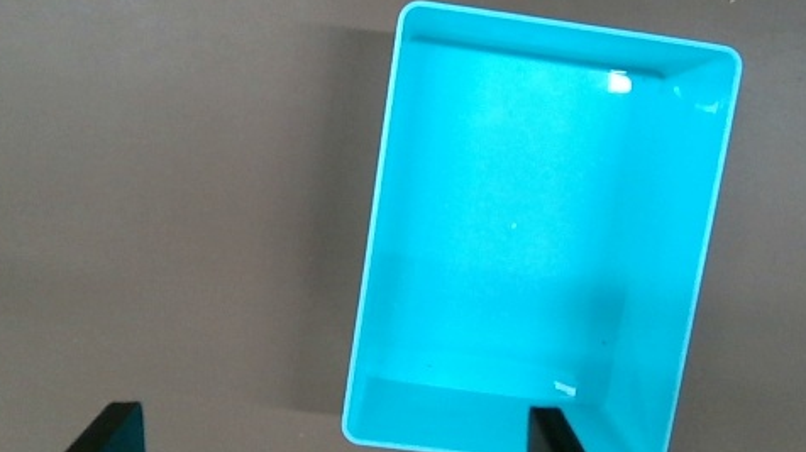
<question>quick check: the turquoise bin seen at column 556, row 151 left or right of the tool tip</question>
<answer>right</answer>
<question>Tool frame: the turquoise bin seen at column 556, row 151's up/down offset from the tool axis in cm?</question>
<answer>up 4.1 centimetres</answer>
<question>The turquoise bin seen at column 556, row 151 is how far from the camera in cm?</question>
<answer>55.7 centimetres</answer>
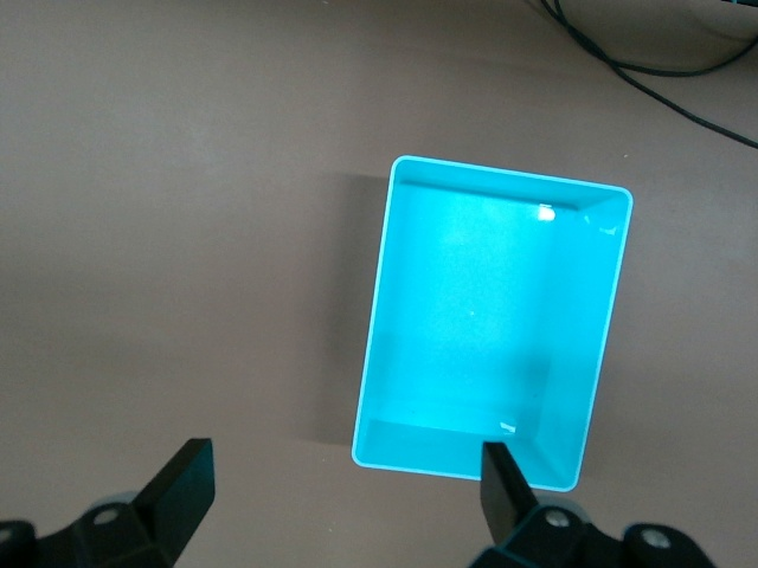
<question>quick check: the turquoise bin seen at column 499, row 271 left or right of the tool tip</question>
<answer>right</answer>
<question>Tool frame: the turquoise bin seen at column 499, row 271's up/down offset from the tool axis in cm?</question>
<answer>up 3.1 centimetres</answer>
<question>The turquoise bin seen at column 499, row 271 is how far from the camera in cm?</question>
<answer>55.7 centimetres</answer>
